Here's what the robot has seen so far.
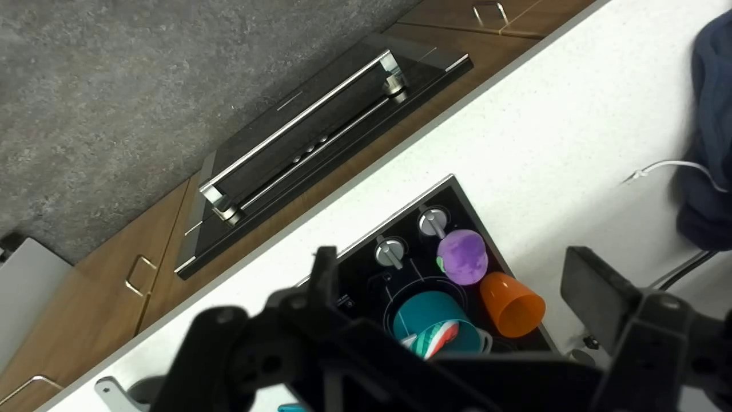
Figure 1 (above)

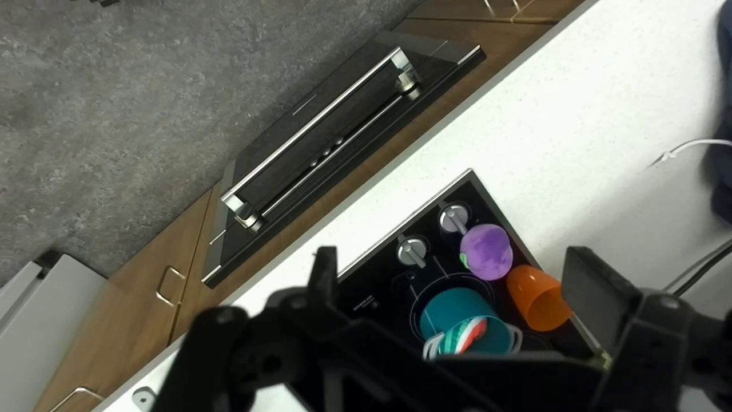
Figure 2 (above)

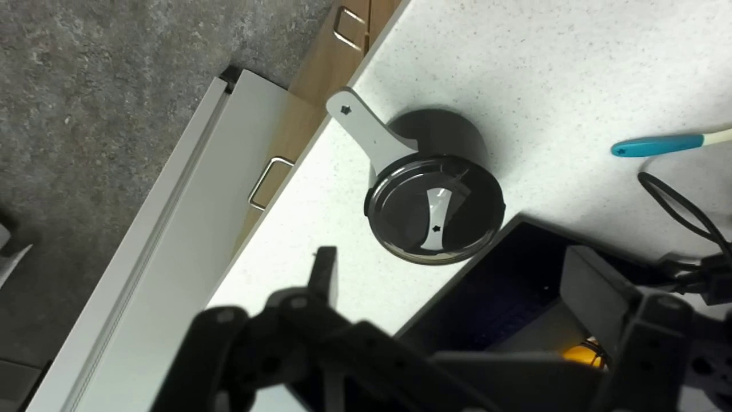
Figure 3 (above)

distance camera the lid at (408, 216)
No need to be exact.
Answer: Seen from the camera, the lid at (408, 216) lies at a depth of 34 centimeters.
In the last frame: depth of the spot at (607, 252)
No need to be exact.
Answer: The distance from the camera to the spot at (607, 252) comes out to 51 centimeters.
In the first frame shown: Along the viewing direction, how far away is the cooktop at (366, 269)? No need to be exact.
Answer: The distance between the lens and the cooktop at (366, 269) is 60 centimeters.
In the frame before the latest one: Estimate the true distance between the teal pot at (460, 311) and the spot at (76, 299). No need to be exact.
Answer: Straight-line distance, the teal pot at (460, 311) to the spot at (76, 299): 125 centimeters.
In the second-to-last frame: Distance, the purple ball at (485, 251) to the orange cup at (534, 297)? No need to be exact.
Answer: A straight line from the purple ball at (485, 251) to the orange cup at (534, 297) would be 10 centimeters long.
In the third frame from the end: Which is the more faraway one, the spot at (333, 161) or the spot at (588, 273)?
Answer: Of the spot at (333, 161) and the spot at (588, 273), the one with the larger depth is the spot at (333, 161).
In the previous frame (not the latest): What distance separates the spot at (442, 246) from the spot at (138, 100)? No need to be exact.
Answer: The actual distance between the spot at (442, 246) and the spot at (138, 100) is close to 107 centimeters.
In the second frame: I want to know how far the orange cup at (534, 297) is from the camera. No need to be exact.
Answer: From where the picture was taken, the orange cup at (534, 297) is about 57 centimeters away.
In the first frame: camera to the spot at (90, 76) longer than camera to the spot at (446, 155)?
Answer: yes
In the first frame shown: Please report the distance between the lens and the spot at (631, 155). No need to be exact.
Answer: Judging by eye, the spot at (631, 155) is 62 centimeters from the camera.
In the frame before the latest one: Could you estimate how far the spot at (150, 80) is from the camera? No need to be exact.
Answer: Judging by eye, the spot at (150, 80) is 121 centimeters from the camera.
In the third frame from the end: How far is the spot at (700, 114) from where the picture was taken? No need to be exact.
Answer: Measured from the camera, the spot at (700, 114) is 59 centimeters away.
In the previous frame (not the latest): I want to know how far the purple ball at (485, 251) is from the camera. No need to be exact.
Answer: The purple ball at (485, 251) has a depth from the camera of 54 centimeters.
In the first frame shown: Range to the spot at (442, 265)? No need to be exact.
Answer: Along the camera's viewing axis, the spot at (442, 265) is 56 centimeters out.
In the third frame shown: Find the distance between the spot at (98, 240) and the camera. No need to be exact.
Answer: The distance from the camera to the spot at (98, 240) is 187 centimeters.
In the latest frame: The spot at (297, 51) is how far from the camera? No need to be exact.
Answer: The spot at (297, 51) sits 127 centimeters from the camera.
